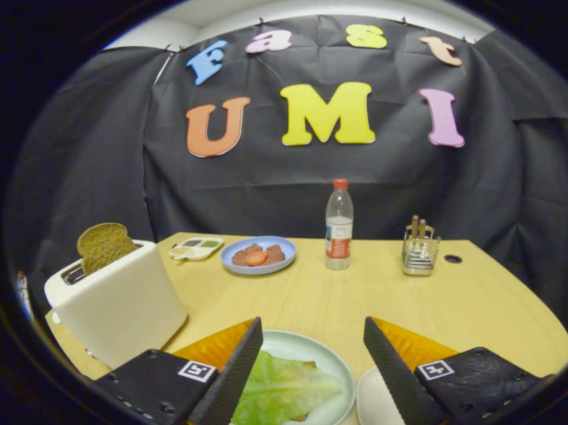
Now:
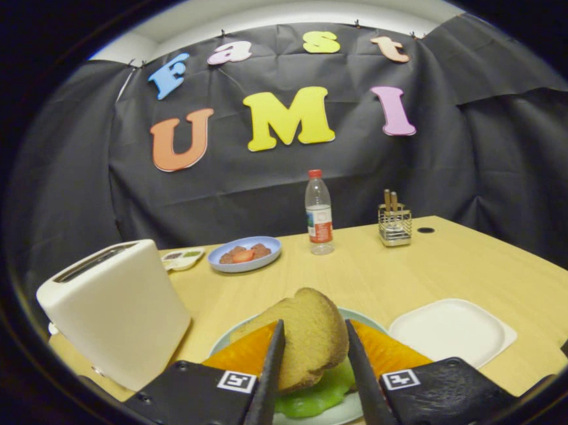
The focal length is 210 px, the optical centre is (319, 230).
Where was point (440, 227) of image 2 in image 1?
[468, 257]
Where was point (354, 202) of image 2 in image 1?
[385, 212]
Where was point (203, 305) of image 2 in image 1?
[203, 304]
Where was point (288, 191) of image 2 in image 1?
[318, 190]
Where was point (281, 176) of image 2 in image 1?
[313, 175]
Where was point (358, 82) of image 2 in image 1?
[405, 82]
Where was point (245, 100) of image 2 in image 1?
[283, 91]
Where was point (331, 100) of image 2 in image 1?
[374, 98]
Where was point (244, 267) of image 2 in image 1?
[253, 271]
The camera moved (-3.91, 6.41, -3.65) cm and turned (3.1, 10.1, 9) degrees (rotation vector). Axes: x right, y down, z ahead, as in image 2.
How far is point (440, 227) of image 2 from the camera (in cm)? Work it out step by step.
Same point in image 1: (468, 257)
Lens distortion: too large to triangulate
Estimated depth ~ 60.9 cm
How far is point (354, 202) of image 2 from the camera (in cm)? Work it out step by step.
Same point in image 1: (385, 212)
Lens distortion: small
Corrected for the turn = (385, 212) rotated by (-3.1, -10.1, -9) degrees = (343, 217)
Parallax in y = 217 - 202 = 15 px
Pixels from centre = 217 - 230 = -13 px
Depth = (focal length * move down - pixels from centre * move ahead) / parallax = (210 * 6.41 - (-13) * (-3.65)) / 15 = (1346.1 - 47.45) / 15 = 1298.65 / 15 = 86.6 cm
